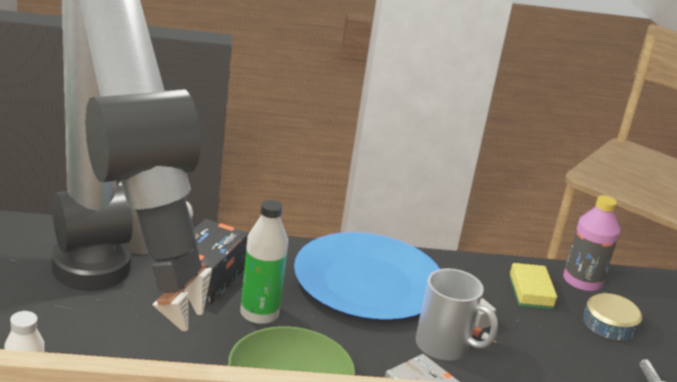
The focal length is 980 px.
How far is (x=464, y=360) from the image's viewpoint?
143.1 cm

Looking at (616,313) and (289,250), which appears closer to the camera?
(616,313)

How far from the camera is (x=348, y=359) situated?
133.9cm

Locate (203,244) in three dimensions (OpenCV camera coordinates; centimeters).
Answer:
(-20.5, 8.0, 148.5)

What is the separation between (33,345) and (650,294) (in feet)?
3.313

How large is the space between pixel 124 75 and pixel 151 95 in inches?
1.81

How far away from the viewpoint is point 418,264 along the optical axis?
161.7cm

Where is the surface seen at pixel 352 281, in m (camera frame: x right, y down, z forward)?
(0.022, 0.145, 1.565)

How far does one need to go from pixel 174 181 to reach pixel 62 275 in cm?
51.0

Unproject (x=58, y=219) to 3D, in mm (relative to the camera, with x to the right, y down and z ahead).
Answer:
(-411, 42, 1440)

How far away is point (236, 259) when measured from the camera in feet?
4.961

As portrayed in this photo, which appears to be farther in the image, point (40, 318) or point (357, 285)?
point (357, 285)

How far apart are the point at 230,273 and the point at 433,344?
0.329 meters

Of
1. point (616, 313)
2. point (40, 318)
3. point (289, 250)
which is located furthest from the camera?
point (289, 250)

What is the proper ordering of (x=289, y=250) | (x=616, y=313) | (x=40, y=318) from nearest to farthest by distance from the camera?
1. (x=40, y=318)
2. (x=616, y=313)
3. (x=289, y=250)

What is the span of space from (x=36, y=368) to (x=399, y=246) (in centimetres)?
90.4

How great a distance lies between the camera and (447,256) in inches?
66.01

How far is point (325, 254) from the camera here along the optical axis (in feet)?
5.287

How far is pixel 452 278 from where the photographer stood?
145.0cm

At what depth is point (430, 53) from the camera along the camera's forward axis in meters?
2.907

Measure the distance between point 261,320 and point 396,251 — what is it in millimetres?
305

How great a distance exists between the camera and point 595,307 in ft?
5.035
